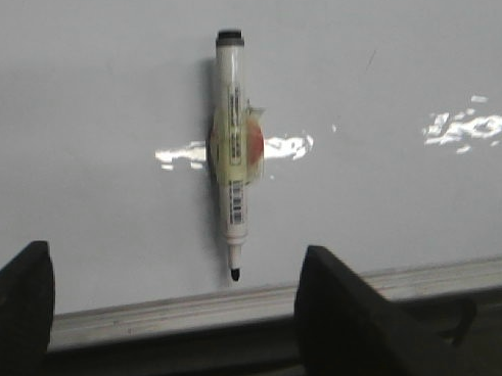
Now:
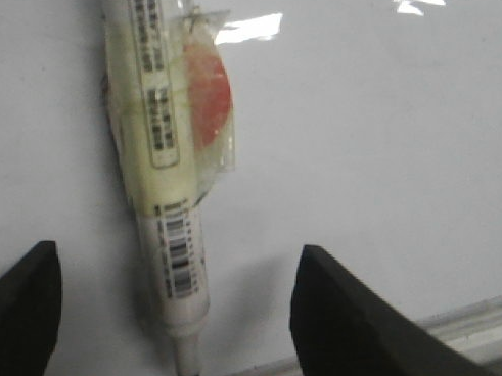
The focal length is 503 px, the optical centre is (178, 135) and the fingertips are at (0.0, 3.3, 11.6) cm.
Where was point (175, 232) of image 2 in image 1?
[236, 193]
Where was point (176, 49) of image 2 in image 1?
[243, 120]
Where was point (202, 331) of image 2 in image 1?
[244, 244]
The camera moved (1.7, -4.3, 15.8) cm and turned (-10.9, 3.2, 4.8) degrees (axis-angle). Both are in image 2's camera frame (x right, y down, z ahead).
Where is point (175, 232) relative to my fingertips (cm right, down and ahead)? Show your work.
Match in image 1: (236, 193)
Lens distortion: small
Without the rotation = (236, 193) rotated by (10.9, -3.2, -4.8) degrees = (208, 93)
Disparity in y = 93 − 232 = -139 px
Pixels from centre = 93 − 135 = -42 px
Depth = (focal length × move down − pixels from centre × move ahead) / disparity = (503 × (-4.3) − (-42) × 15.8) / (-139) = (-2162.9 − (-663.6)) / (-139) = -1499.3 / (-139) = 10.8 cm
Right of the camera = (x − centre x) × depth / focal length = (175 − 178) × 10.8 / 503 = -0.1 cm
Down from the camera = (y − centre y) × depth / focal length = (232 − 135) × 10.8 / 503 = 2.1 cm
Offset = (right, down, depth) − fingertips = (-0.1, 2.1, 10.8) − (0.0, 3.3, 11.6) = (-0.1, -1.2, -0.8) cm
Between the fingers? maybe
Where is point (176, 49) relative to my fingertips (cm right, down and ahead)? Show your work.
Match in image 1: (243, 120)
Lens distortion: small
Without the rotation = (243, 120) rotated by (10.9, -3.2, -4.8) degrees = (210, 19)
Disparity in x = 210 − 176 = 34 px
Pixels from centre = 210 − 178 = 32 px
Depth = (focal length × move right − pixels from centre × move ahead) / disparity = (503 × 1.7 − 32 × 15.8) / 34 = (855.1 − 505.6) / 34 = 349.5 / 34 = 10.3 cm
Right of the camera = (x − centre x) × depth / focal length = (176 − 178) × 10.3 / 503 = 0.0 cm
Down from the camera = (y − centre y) × depth / focal length = (49 − 135) × 10.3 / 503 = -1.8 cm
Offset = (right, down, depth) − fingertips = (0.0, -1.8, 10.3) − (0.0, 3.3, 11.6) = (0.0, -5.1, -1.3) cm
Between the fingers? no
